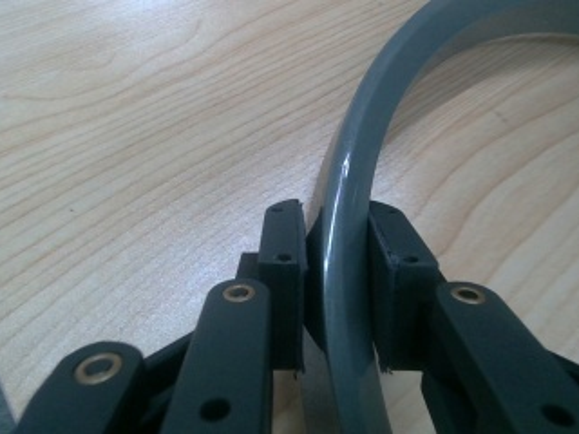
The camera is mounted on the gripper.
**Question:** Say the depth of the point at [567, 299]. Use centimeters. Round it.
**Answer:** Roughly 12 centimeters

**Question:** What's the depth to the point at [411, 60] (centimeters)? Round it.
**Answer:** Roughly 11 centimeters

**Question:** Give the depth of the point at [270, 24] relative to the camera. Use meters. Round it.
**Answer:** Roughly 0.16 meters

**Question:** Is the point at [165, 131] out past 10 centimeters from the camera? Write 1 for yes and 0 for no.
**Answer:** 1

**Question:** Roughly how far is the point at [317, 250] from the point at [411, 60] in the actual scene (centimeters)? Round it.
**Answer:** Roughly 6 centimeters

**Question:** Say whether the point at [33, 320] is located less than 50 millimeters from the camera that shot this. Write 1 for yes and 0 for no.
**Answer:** 0

